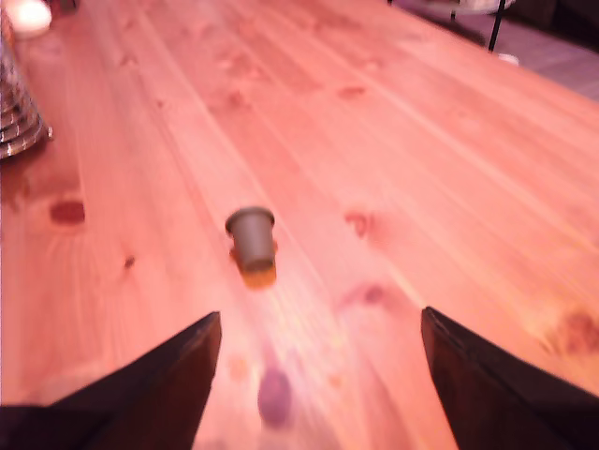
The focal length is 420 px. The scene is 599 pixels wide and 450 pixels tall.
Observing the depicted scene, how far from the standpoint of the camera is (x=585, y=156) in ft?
1.239

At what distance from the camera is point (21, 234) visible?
0.339 m

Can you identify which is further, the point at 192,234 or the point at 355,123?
the point at 355,123

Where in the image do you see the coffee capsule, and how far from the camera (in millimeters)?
[250, 241], 288 millimeters

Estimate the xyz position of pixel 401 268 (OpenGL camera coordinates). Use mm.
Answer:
(69, -28, -296)

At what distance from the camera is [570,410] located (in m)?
0.066

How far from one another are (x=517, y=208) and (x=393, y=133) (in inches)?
5.56

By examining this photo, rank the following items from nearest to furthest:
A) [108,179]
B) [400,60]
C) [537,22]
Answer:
[108,179]
[400,60]
[537,22]

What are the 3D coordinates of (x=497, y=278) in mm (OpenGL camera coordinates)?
(131, -34, -285)

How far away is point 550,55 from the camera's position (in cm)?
215.4

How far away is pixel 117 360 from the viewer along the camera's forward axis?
0.255 meters

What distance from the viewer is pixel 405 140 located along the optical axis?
0.411 metres

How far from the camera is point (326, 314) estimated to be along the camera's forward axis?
0.271m

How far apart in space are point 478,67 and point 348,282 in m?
0.371

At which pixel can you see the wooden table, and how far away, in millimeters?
(421, 168), 377 millimeters

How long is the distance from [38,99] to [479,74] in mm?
526

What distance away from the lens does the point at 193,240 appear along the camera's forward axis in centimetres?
32.5

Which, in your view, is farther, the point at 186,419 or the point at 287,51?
the point at 287,51

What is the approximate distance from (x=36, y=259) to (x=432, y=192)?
0.315 meters
